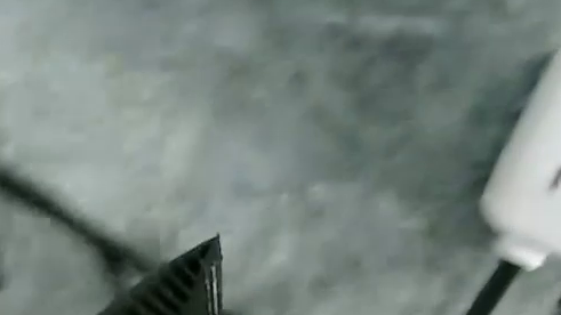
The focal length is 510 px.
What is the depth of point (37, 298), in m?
0.18
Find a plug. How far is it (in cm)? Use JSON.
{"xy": [550, 198], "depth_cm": 12.2}
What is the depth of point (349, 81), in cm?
13.8
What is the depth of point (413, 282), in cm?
15.5
